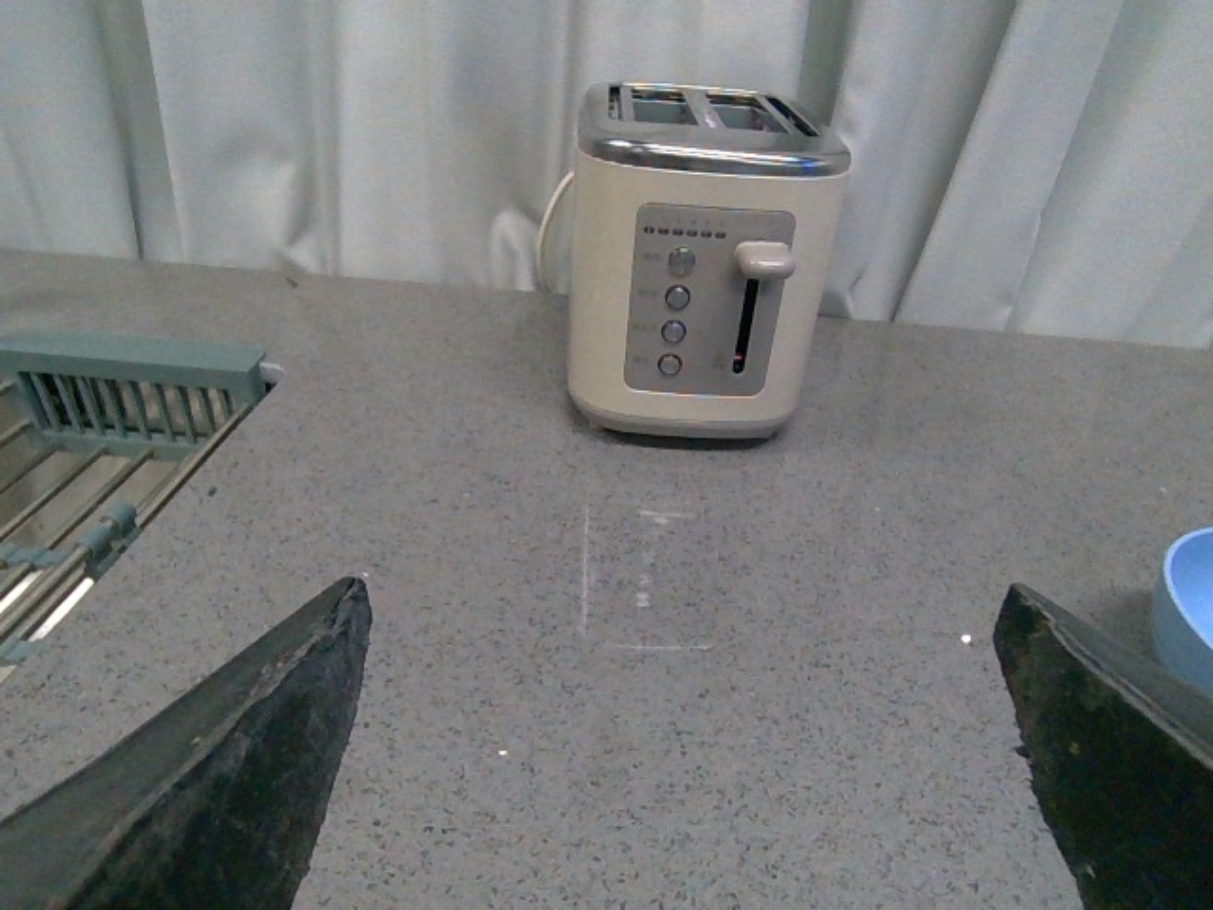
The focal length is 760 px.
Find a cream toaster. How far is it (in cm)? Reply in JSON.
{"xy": [709, 188], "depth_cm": 39.9}
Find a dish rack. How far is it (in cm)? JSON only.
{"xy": [110, 418], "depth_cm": 60.3}
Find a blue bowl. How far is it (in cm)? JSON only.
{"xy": [1181, 643], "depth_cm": 31.5}
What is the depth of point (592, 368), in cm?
46.7
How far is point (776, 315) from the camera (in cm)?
43.6
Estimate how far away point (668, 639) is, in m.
0.356
